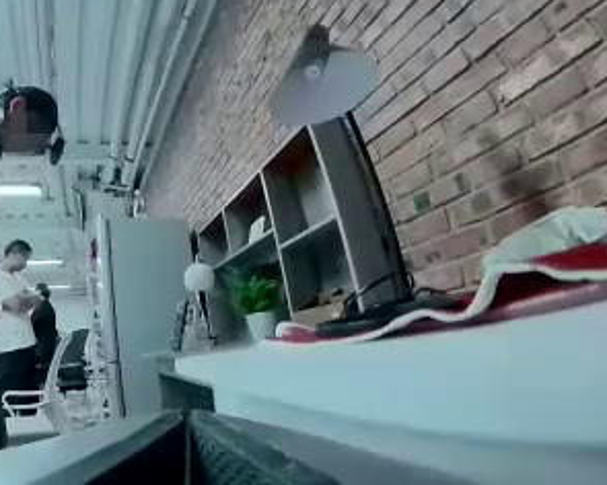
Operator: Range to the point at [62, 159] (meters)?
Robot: 2.441m
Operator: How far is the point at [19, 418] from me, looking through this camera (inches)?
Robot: 37.3in
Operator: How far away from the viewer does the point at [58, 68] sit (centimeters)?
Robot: 172.1cm
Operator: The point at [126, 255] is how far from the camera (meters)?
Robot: 1.476m
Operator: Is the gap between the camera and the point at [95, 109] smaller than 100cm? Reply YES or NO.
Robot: NO
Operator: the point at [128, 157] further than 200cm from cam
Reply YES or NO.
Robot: YES
